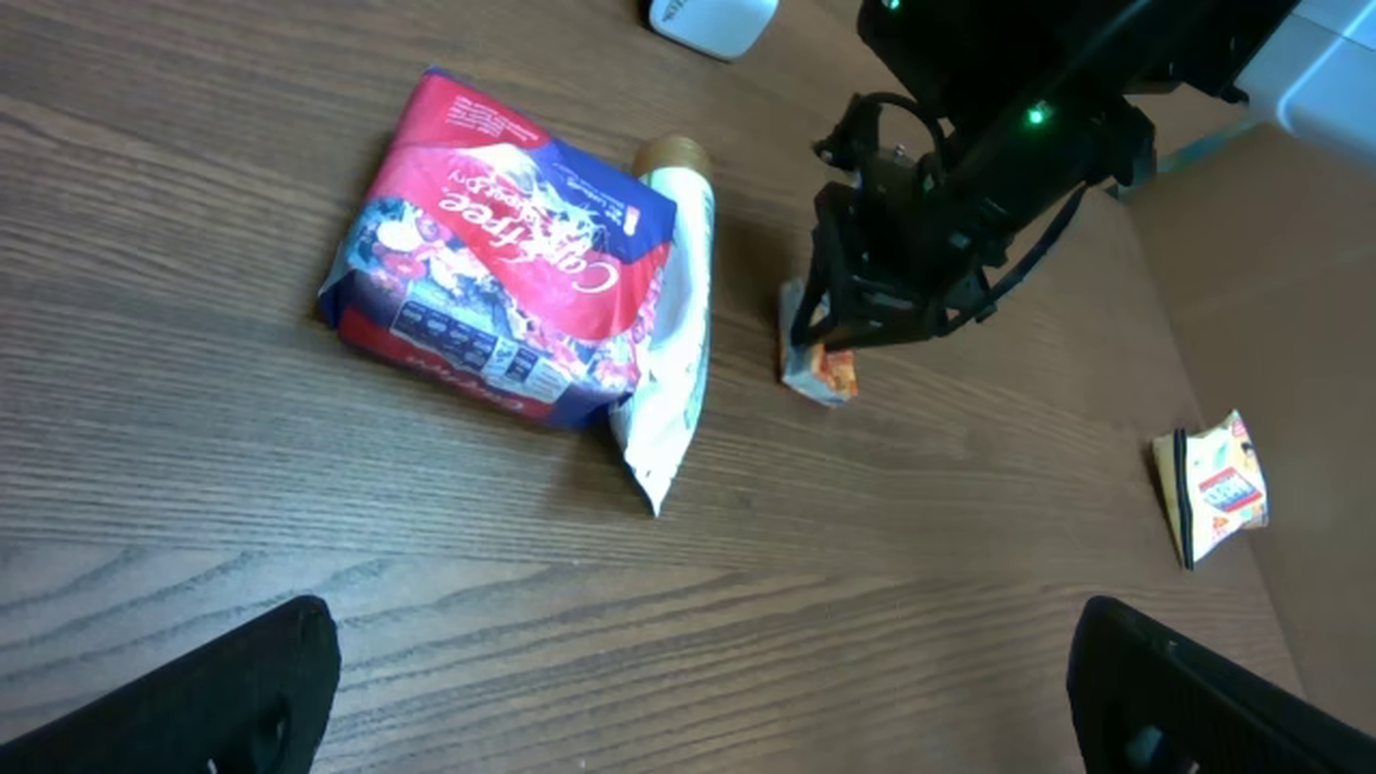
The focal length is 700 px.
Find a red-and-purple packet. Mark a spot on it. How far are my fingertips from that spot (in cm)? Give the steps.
Where the fingertips would meet: pixel (683, 635), depth: about 9.5 cm
Red-and-purple packet: pixel (499, 269), depth: about 29.0 cm
Forward = object depth - fingertip depth = 29.0 - 9.5 = 19.5 cm
Right of the fingertips: about -7.8 cm
Down from the fingertips: about -8.3 cm
Straight-line distance = sqrt(forward^2 + right^2 + down^2) = sqrt(19.5^2 + (-7.8)^2 + (-8.3)^2) = 22.6 cm
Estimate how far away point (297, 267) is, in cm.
30.4
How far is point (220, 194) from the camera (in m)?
0.296
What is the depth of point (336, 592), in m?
0.268
